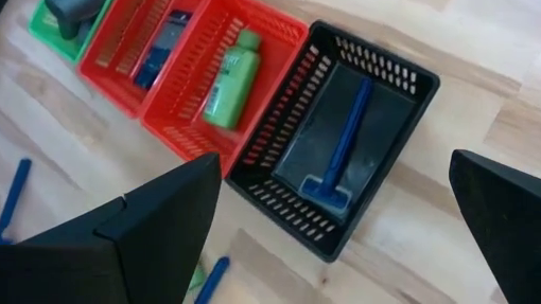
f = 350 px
If the jaws kept going straight ahead, would they pass within 4.8 cm of the green bottle at [229, 92]? (Y/N)
Answer:
N
Operator question: is the black basket at [293, 141] on the right of the gripper? (Y/N)
Answer:
N
In the approach direction, what's the distance between the fingertips and the black basket at [293, 141]? Measure in centimeters. Just the number.
Answer:
20.0
What forward advance puts the fingertips level with the green bottle at [229, 92]? Measure in centimeters. Just the number.
Answer:
22.2
